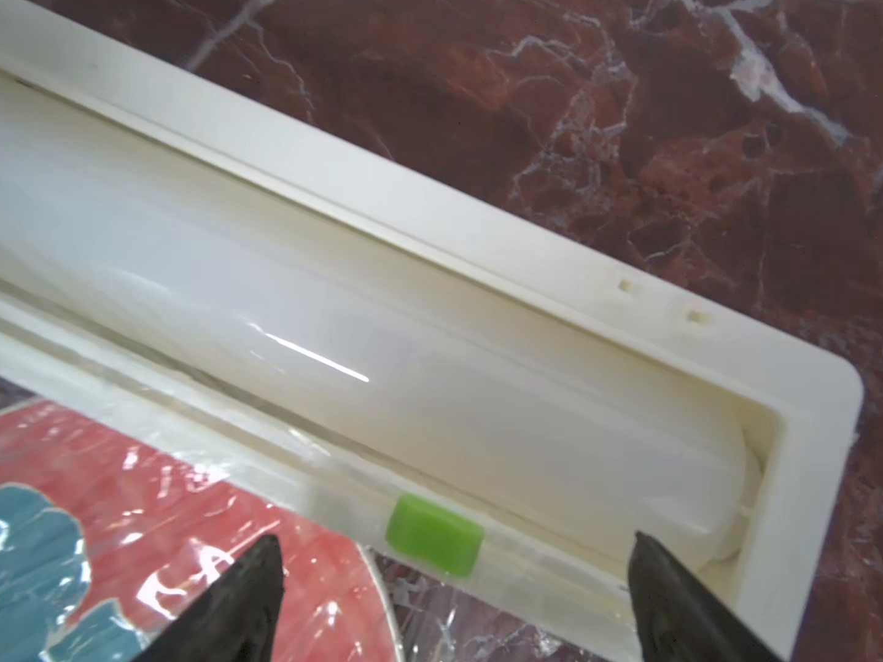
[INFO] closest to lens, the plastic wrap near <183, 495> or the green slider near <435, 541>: green slider
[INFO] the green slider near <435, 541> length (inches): 0.9
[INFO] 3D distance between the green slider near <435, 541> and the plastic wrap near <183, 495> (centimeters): 12.1
